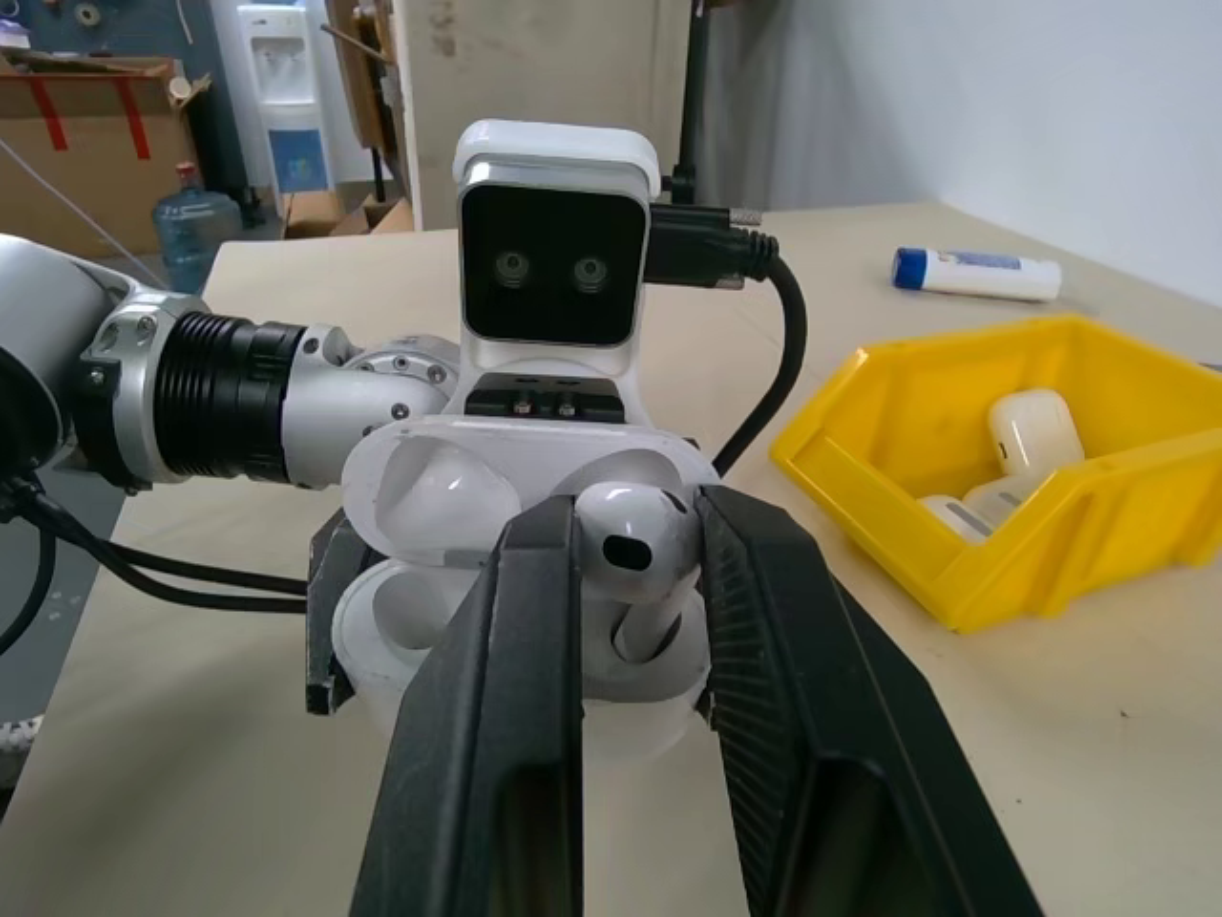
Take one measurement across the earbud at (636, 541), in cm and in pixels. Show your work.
Physical size ~ 1.5 cm
Edge pixels: (636, 484), (636, 602)
Size in the image = 602 - 484 = 118 px
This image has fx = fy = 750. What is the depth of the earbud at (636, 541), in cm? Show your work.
Depth = focal length * physical size / size in the image = 750 * 1.5 / 118 = 9.5 cm
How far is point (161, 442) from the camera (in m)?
0.231
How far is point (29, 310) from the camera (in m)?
0.223
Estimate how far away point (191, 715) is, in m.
0.244
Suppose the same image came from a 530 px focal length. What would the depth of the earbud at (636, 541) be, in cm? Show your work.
Depth = focal length * physical size / size in the image = 530 * 1.5 / 118 = 6.7 cm
